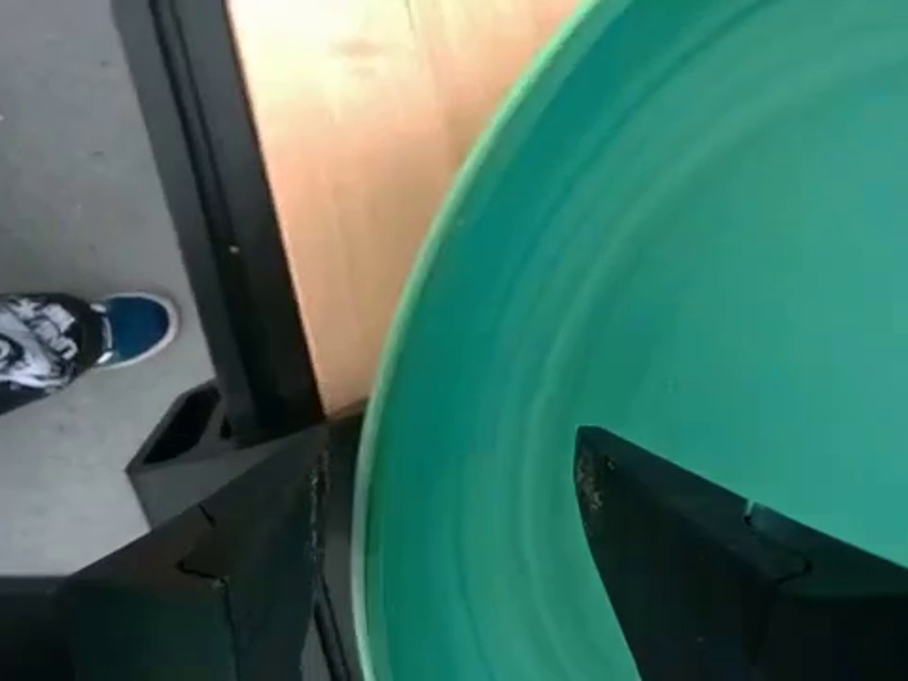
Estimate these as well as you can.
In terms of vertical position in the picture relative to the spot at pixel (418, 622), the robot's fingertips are further up.
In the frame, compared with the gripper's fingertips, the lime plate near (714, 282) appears higher.
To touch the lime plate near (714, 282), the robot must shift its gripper 5.5 cm to the right, 2.3 cm up and 2.9 cm forward.
